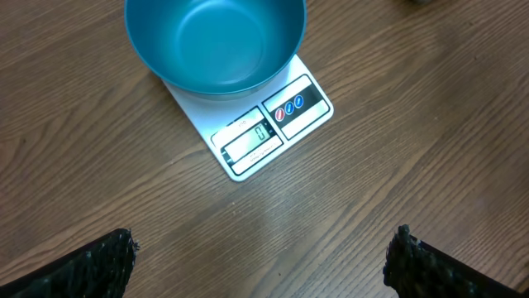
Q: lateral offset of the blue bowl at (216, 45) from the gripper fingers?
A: About 2 inches left, I think.
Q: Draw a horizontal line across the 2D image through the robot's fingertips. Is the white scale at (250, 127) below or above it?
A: The white scale at (250, 127) appears above the robot's fingertips in the 2D image.
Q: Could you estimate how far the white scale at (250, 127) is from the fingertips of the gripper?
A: Roughly 9 inches.
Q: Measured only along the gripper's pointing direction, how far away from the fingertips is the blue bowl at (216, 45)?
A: I'd say 10 inches.
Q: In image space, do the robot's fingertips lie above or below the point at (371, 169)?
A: In the camera image, the robot's fingertips are below the point at (371, 169).
